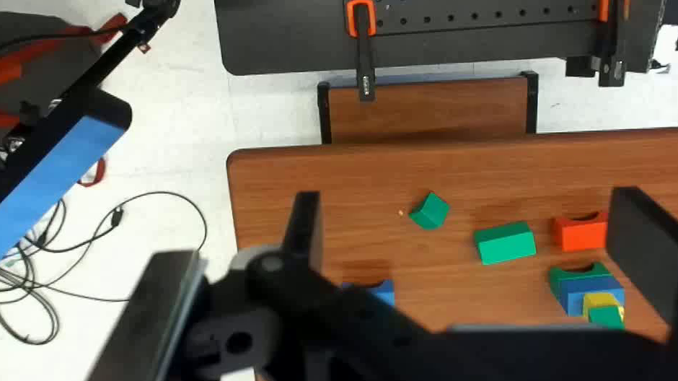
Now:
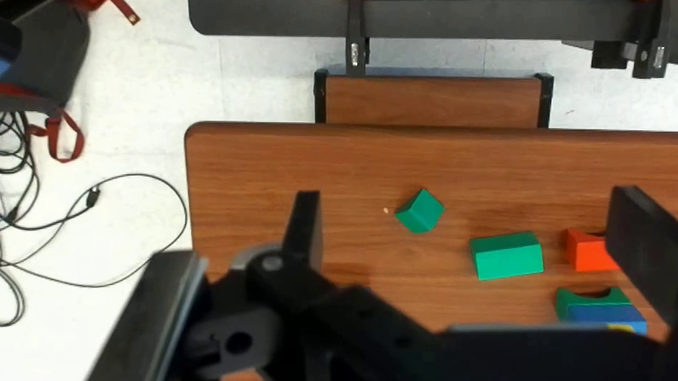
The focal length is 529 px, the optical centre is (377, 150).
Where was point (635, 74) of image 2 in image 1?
[600, 83]
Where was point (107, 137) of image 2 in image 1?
[127, 160]
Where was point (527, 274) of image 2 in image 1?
[523, 257]
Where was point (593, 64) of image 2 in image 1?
[567, 73]
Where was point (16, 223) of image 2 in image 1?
[46, 246]
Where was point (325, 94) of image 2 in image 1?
[329, 104]
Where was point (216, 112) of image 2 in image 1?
[228, 129]
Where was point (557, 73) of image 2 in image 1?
[541, 70]
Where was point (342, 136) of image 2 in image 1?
[360, 153]
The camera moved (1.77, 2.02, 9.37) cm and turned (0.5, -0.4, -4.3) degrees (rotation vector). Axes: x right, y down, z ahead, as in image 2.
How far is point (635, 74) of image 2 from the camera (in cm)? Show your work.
Same point in image 1: (600, 83)
Lens distortion: small
Without the rotation = (600, 83) rotated by (-0.5, 0.4, 4.3) degrees = (608, 105)
Disparity in y = 105 − 74 = 31 px
Pixels from centre = 105 − 150 = -45 px
Depth = (focal length × move down − pixels from centre × move ahead) / disparity = (529 × 2.02 − (-45) × 9.37) / 31 = (1068.58 − (-421.65)) / 31 = 1490.23 / 31 = 48.1 cm
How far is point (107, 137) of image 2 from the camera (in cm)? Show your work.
Same point in image 1: (127, 160)
Lens distortion: small
Without the rotation = (127, 160) rotated by (-0.5, 0.4, 4.3) degrees = (131, 146)
Disparity in x = 131 − 107 = 24 px
Pixels from centre = 131 − 377 = -246 px
Depth = (focal length × move right − pixels from centre × move ahead) / disparity = (529 × 1.77 − (-246) × 9.37) / 24 = (936.33 − (-2305.02)) / 24 = 3241.35 / 24 = 135.1 cm
